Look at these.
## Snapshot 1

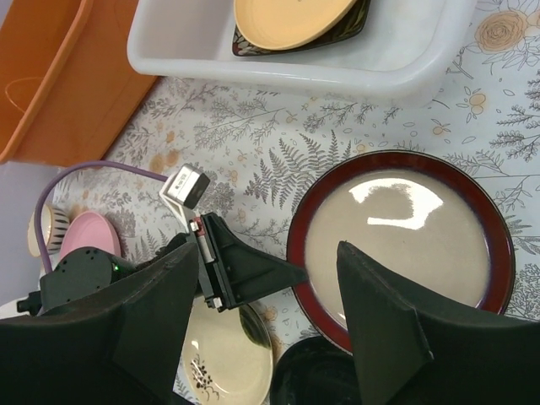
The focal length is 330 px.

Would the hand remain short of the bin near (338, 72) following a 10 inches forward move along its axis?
no
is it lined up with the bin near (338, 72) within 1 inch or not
no
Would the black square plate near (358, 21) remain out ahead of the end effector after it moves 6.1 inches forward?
yes
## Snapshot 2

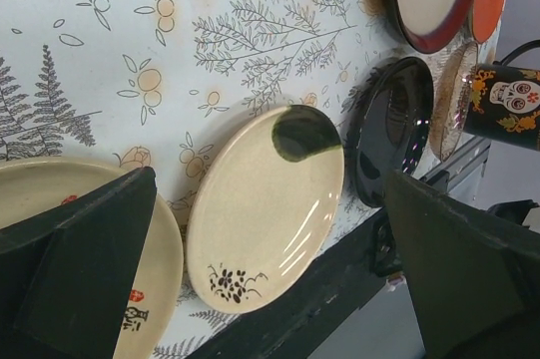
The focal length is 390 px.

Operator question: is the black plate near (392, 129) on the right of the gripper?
yes
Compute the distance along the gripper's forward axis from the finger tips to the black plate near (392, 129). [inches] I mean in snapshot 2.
6.8
